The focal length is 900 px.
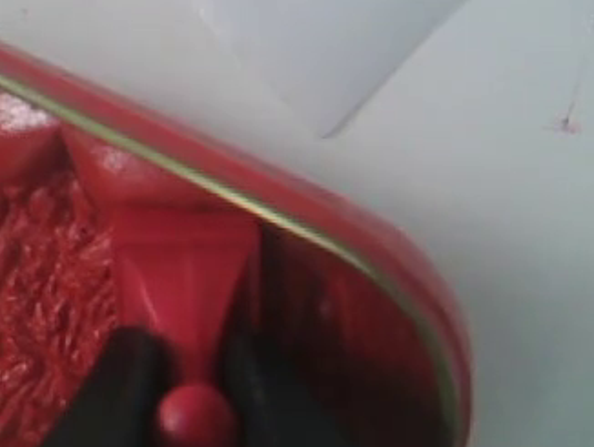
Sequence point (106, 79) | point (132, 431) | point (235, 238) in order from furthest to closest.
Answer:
point (106, 79) → point (235, 238) → point (132, 431)

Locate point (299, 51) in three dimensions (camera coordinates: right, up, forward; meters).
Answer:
(0.001, 0.036, 0.188)

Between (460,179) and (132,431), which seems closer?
(132,431)

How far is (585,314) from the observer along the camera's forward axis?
19.7cm

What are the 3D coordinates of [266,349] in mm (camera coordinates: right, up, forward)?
(-4, -16, 113)

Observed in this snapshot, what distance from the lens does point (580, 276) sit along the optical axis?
0.20 metres

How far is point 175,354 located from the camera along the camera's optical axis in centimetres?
10.7

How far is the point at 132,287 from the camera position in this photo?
0.367 ft

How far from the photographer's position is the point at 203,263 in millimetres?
112

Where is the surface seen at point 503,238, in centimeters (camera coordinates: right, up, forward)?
(4.3, -0.3, 19.5)

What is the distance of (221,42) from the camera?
0.613 ft

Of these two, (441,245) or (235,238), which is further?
(441,245)

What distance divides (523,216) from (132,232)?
104 mm

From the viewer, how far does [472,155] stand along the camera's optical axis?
193 millimetres

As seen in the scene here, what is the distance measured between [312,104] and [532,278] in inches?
2.30

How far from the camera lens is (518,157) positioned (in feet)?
0.64

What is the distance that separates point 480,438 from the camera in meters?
0.20

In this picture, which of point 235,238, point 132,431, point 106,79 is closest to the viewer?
point 132,431

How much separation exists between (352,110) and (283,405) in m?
0.10

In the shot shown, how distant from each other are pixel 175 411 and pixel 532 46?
0.415 ft

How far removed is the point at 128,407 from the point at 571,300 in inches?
4.98

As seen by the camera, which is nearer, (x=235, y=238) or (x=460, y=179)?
(x=235, y=238)

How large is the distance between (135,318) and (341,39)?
9.6 cm
